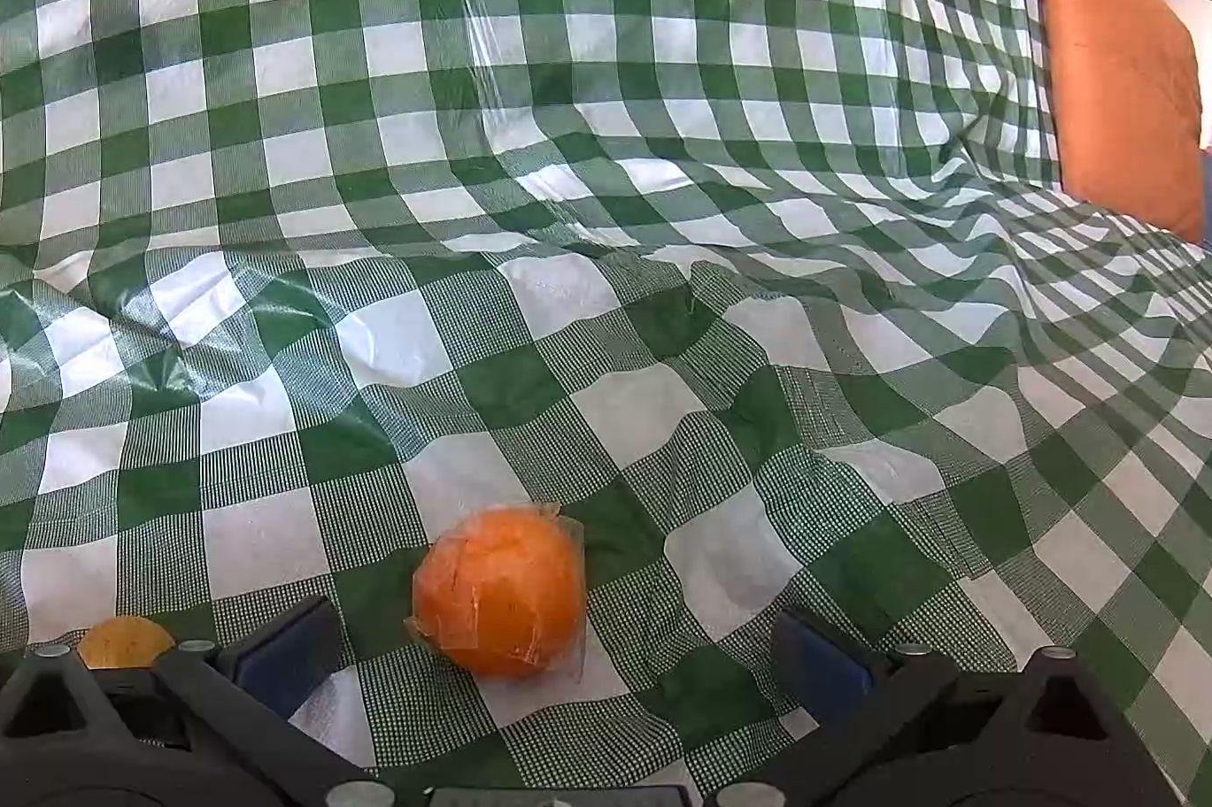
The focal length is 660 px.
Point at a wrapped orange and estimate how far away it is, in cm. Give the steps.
Position in the image: (501, 604)
Edges: (411, 595), (586, 590)
Span in pixels = √((586 − 411)² + (595 − 590)²) = 175 px
Real span ≈ 3.7 cm
Distance from the camera = focal length × real span / span in pixels = 660 × 3.7 / 175 = 14.0 cm
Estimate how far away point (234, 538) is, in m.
0.162
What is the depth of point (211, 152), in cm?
27.8
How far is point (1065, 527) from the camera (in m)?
0.163
